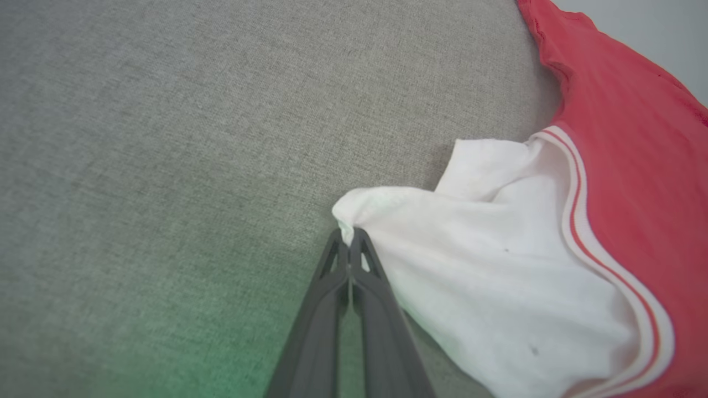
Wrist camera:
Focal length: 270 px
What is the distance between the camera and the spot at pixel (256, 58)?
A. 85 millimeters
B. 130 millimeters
B.
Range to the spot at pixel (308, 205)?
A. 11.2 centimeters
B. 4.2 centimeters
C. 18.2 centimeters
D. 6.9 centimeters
A.
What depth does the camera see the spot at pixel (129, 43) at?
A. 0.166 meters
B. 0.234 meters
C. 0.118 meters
C.
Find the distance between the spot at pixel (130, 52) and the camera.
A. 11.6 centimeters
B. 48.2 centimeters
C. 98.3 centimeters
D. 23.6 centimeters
A.
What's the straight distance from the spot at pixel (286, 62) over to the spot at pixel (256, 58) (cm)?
1.4 centimeters.
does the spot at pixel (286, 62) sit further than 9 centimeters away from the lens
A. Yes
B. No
A.
